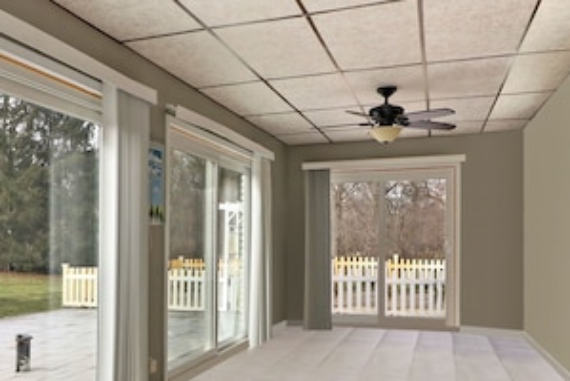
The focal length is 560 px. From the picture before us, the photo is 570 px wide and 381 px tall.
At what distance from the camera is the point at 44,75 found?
10.4 ft

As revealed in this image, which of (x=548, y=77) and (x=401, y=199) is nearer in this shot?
(x=548, y=77)

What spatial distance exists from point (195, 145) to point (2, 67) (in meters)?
2.47

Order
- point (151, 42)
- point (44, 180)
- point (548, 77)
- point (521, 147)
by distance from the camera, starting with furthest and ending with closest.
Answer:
point (521, 147), point (548, 77), point (151, 42), point (44, 180)

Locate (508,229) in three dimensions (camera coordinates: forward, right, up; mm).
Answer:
(7267, 2803, -527)

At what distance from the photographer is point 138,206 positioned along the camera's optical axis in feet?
12.5

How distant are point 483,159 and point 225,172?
11.3 feet

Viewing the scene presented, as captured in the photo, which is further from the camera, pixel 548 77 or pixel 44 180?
pixel 548 77

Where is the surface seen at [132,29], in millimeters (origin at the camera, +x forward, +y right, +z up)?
(3666, -1005, 1037)

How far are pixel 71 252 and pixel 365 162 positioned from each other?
195 inches

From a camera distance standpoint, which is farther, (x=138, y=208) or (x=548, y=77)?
(x=548, y=77)

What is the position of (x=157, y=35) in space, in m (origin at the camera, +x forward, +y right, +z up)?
(3.78, -0.87, 1.03)

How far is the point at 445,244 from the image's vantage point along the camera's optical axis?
767 centimetres

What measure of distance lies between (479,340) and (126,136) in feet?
16.9

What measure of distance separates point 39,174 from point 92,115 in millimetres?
577

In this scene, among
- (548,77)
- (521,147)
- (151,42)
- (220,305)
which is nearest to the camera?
(151,42)

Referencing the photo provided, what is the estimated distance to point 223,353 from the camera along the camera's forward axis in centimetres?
566

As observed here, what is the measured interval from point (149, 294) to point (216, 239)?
5.46 ft

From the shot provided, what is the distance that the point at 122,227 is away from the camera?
3.64m

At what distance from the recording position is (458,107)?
19.8 ft

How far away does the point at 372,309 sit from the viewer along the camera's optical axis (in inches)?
328

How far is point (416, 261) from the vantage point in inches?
317

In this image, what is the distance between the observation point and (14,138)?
3064 millimetres
